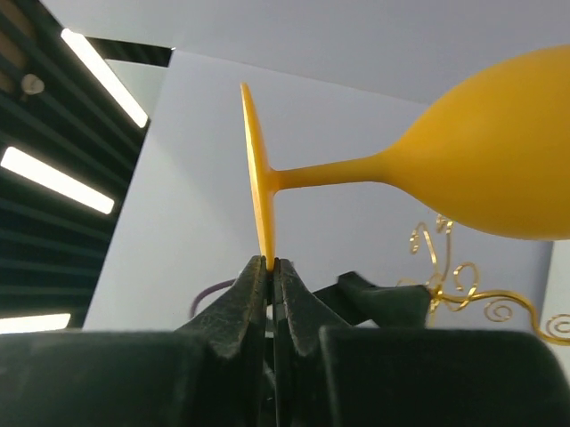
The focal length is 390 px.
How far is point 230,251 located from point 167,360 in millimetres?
826

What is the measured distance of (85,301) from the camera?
9.377ft

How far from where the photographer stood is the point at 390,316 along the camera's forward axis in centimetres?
32.8

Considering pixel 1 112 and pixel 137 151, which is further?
pixel 137 151

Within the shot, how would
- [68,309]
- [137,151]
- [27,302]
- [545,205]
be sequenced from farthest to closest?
[137,151] > [68,309] > [27,302] > [545,205]

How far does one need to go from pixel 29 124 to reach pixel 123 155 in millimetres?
963

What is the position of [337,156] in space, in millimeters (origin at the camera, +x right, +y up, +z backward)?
(118, 130, -881)

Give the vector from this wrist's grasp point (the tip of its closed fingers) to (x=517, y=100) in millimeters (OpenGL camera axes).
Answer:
(86, 57, 16)

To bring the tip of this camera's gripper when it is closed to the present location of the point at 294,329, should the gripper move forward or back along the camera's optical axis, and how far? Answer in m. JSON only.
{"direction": "back", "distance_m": 0.072}

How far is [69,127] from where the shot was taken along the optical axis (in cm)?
227.9

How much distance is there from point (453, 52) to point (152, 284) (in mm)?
759

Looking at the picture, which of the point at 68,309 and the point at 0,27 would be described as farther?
the point at 68,309

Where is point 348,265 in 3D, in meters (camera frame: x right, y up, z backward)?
(0.138, -0.113, -0.843)

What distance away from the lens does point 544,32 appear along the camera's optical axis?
0.614 meters

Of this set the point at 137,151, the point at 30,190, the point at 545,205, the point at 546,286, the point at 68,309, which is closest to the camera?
the point at 545,205

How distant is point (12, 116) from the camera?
1867 mm

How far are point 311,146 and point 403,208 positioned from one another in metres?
0.247

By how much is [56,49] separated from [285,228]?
1925mm

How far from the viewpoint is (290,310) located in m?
0.090

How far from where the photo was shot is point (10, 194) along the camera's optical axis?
198.3cm

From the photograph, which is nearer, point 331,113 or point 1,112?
point 331,113

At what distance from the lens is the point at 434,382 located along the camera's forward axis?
3.1 centimetres

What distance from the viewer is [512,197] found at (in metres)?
0.142

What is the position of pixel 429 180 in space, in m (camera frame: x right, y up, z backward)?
(0.056, 0.013, -0.151)

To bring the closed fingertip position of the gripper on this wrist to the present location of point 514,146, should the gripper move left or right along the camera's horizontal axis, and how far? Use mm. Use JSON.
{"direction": "right", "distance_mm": 85}

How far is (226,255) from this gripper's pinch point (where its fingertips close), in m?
0.710

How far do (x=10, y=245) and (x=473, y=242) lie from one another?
2.279 m
